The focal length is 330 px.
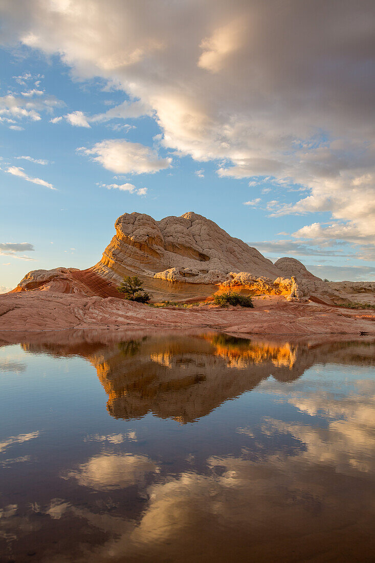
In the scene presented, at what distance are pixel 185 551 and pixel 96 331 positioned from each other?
22162mm

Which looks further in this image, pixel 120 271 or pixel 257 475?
pixel 120 271

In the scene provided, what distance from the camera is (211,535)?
3.17 m

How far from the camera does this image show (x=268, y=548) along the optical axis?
9.88 ft

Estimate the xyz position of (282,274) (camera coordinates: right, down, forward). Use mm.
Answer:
(20173, -1573, 70062)

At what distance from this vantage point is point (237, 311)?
33.7m

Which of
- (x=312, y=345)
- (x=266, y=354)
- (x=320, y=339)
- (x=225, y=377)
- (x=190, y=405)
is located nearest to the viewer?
(x=190, y=405)

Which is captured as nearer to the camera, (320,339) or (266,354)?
(266,354)

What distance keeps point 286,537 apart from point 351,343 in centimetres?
1996

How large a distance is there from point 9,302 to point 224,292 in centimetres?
2603

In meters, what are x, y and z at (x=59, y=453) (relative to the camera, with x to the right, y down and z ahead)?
(-1.88, 2.53, 4.85)

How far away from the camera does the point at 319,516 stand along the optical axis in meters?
3.50

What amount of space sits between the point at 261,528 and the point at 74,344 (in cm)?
1460

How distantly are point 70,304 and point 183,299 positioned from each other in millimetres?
18643

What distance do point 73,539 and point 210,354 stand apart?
436 inches

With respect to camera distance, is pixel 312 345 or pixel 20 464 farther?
pixel 312 345

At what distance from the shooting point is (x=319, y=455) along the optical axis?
497 centimetres

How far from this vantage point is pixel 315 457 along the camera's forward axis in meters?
4.91

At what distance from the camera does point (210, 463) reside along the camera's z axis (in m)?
4.61

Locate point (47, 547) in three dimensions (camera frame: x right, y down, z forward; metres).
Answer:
(-1.27, 2.42, 3.00)

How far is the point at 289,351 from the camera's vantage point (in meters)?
15.8

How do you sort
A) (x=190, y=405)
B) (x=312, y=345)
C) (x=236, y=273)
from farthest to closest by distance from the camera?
(x=236, y=273)
(x=312, y=345)
(x=190, y=405)

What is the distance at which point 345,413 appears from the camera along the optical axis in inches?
279
